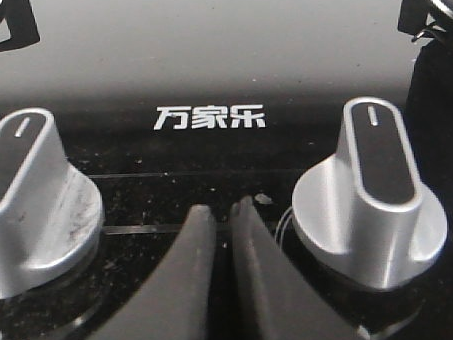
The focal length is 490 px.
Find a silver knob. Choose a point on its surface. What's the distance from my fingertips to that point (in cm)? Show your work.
Where the fingertips would meet: at (220, 241), depth ≈ 11.6 cm
Silver knob: at (367, 216), depth ≈ 12.2 cm
Ahead = object depth - fingertip depth = 12.2 - 11.6 = 0.6 cm
Right of the fingertips ≈ 3.6 cm
Down from the fingertips ≈ -0.5 cm
Total distance = √(ahead² + right² + down²) = √(0.6² + 3.6² + (-0.5)²) = 3.7 cm
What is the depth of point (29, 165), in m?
0.13
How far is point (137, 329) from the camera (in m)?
0.07
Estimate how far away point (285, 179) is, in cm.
18.5
